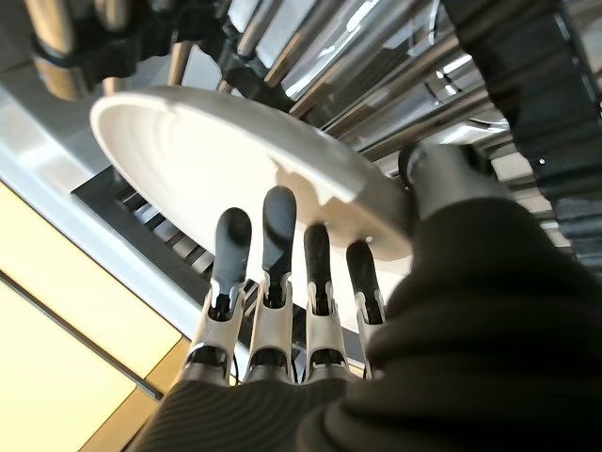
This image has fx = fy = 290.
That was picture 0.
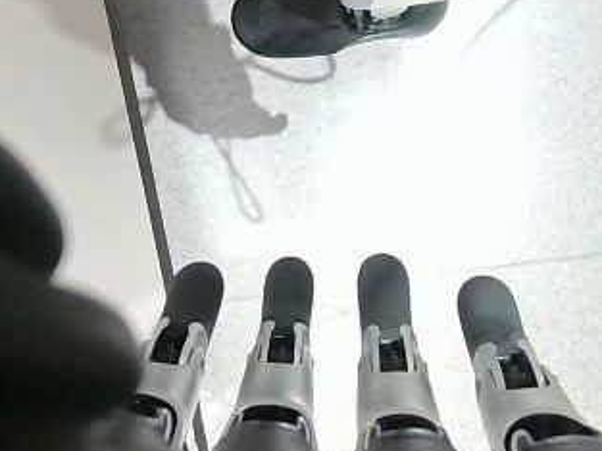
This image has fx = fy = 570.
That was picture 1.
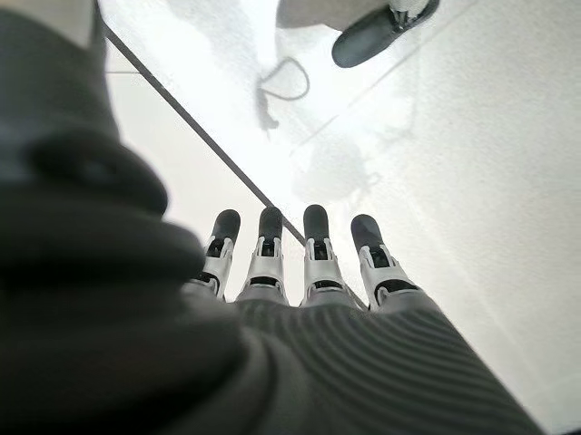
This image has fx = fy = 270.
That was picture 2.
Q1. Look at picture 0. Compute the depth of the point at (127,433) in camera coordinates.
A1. The point at (127,433) is at a depth of 29.5cm.

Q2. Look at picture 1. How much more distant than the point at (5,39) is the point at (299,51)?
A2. The camera's distance to the point at (299,51) is greater than its distance to the point at (5,39) by 18.3cm.

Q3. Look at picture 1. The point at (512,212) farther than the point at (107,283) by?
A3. The point at (512,212) sits deeper in the scene than the point at (107,283), by 14.4cm.

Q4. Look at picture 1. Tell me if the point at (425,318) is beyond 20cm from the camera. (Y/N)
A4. Y

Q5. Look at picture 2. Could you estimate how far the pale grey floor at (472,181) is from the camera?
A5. From the lens, the pale grey floor at (472,181) is about 52.9cm away.

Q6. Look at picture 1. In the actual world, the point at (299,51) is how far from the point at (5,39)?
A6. The real-world distance between the point at (299,51) and the point at (5,39) is approximately 23.7cm.

